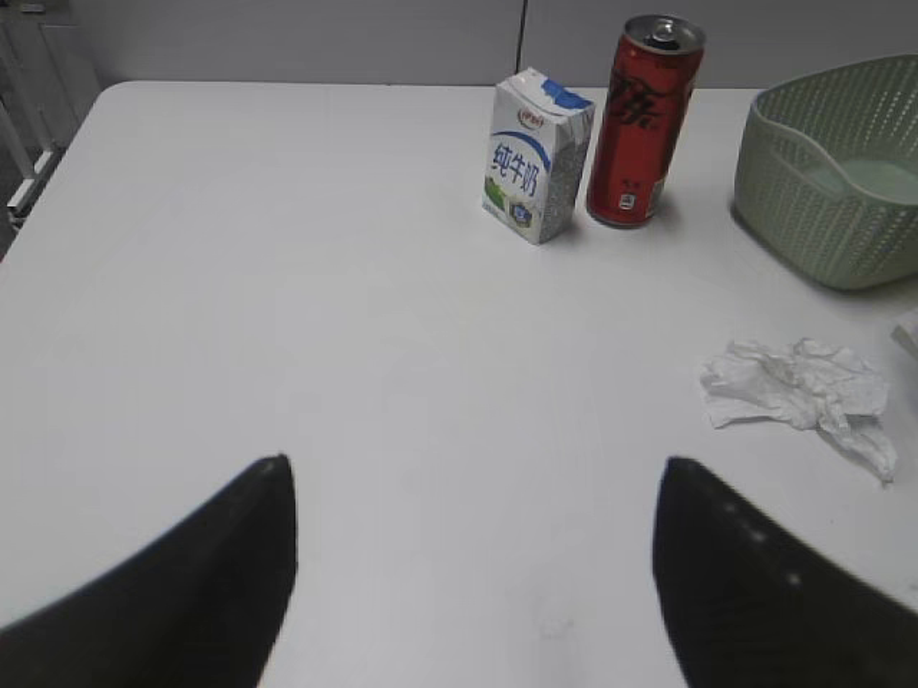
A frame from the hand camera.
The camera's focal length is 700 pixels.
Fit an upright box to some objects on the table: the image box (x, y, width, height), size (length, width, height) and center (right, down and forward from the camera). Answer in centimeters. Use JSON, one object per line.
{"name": "crumpled white tissue", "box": [700, 338, 196, 145], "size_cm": [10.7, 7.5, 1.7], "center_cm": [20.2, 2.6, 42.3]}

